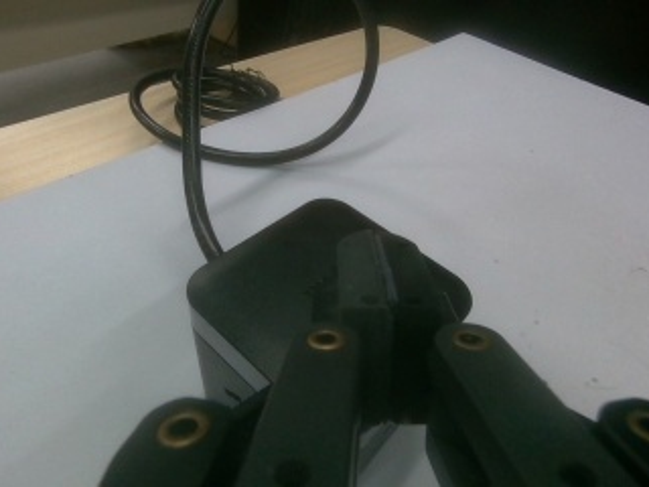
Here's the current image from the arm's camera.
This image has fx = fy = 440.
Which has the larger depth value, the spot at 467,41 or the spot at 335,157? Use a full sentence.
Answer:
Checking the spot at 467,41 against the spot at 335,157, the farther from the camera turns out to be the spot at 467,41.
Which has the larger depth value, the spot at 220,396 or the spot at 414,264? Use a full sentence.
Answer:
Checking the spot at 220,396 against the spot at 414,264, the farther from the camera turns out to be the spot at 220,396.
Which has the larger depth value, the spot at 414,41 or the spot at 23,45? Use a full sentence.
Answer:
Checking the spot at 414,41 against the spot at 23,45, the farther from the camera turns out to be the spot at 23,45.
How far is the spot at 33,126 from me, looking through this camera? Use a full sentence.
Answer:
Looking through the camera, the spot at 33,126 is about 0.285 m away.
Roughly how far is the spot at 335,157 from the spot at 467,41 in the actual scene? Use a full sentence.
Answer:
From the spot at 335,157 to the spot at 467,41 it is 0.262 m.
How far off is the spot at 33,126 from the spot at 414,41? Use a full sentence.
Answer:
Between the spot at 414,41 and the spot at 33,126, the distance is 0.370 m.
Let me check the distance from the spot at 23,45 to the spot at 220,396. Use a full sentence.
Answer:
The vector from the spot at 23,45 to the spot at 220,396 has a length of 1.462 m.
